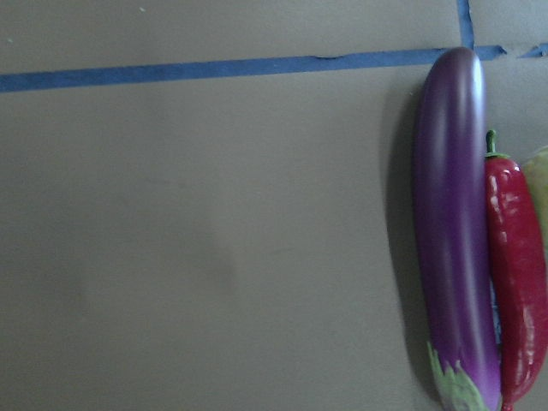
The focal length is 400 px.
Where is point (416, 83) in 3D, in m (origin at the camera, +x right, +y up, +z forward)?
(0.095, 0.083, 0.265)

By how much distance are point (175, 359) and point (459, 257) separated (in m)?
0.176

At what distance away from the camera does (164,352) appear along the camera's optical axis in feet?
0.767

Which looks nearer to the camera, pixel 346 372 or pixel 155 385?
pixel 155 385

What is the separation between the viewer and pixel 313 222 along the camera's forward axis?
0.252 meters

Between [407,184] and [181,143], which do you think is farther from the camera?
[407,184]

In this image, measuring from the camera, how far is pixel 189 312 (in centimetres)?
23.7

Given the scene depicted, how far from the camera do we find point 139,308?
0.231 meters

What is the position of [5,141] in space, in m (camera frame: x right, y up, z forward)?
(-0.147, 0.036, 0.217)

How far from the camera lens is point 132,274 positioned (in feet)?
0.755

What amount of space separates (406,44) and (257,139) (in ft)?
0.393

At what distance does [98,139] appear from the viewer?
22.6cm

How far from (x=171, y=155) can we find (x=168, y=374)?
5.08 inches

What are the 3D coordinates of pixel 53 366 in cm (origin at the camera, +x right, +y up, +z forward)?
(-12.4, -8.9, 22.2)

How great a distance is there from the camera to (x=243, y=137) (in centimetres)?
24.3

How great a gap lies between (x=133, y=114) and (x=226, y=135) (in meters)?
0.055

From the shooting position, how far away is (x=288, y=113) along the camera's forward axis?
0.248 metres

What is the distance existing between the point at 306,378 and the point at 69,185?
183 millimetres

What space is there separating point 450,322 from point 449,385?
0.134 ft

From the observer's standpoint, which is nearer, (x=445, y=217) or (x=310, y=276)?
(x=445, y=217)

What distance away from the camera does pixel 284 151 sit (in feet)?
0.814
